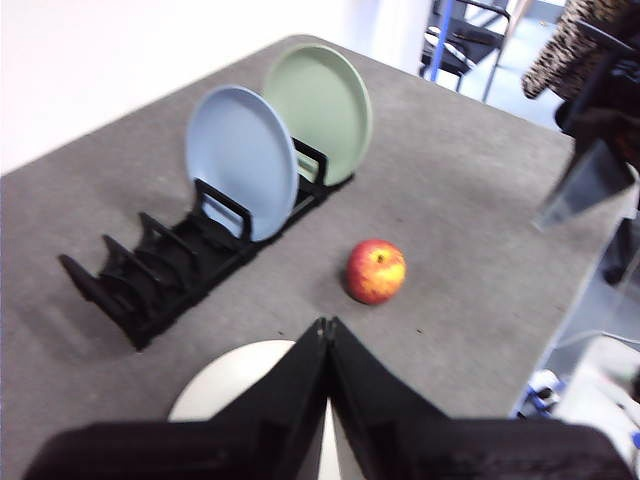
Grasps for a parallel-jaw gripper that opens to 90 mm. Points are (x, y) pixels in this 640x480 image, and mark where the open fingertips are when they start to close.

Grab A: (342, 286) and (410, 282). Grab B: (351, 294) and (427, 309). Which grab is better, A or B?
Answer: A

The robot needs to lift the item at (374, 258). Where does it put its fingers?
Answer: [[339, 267], [411, 280]]

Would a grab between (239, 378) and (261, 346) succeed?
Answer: No

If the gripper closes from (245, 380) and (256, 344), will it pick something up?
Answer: No

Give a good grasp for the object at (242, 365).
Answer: [[215, 355], [268, 383]]

